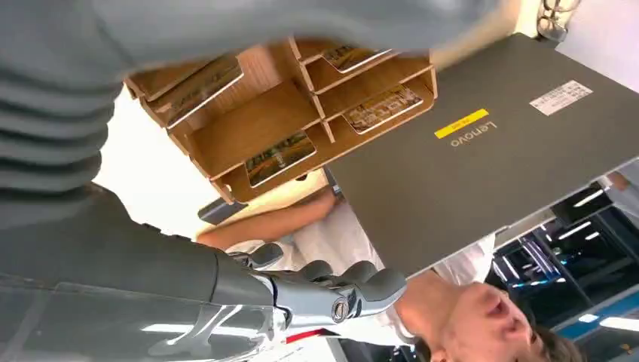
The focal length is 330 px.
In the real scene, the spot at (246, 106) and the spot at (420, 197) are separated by 21.6 cm, point to point.
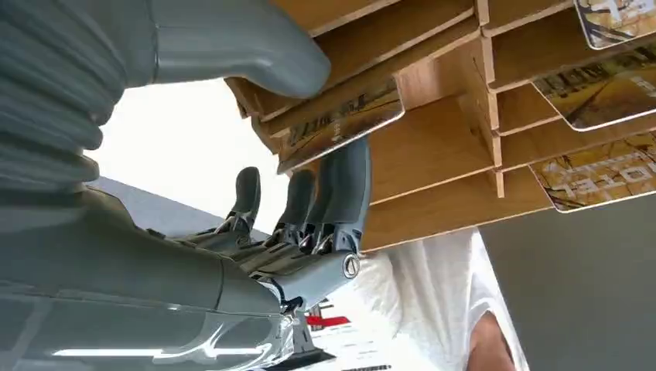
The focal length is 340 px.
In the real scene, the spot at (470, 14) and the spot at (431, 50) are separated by 1.9 cm, point to point.
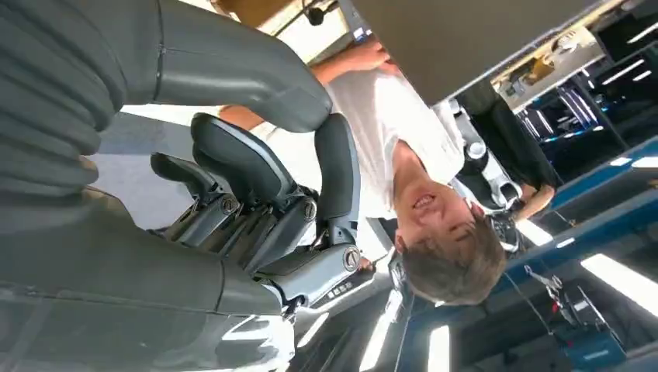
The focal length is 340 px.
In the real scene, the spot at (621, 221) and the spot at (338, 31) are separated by 372.8 cm, point to point.
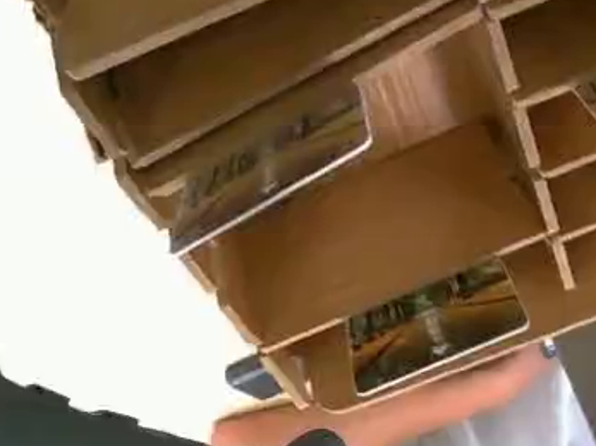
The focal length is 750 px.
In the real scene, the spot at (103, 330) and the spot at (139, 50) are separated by 29.7 cm, point to point.
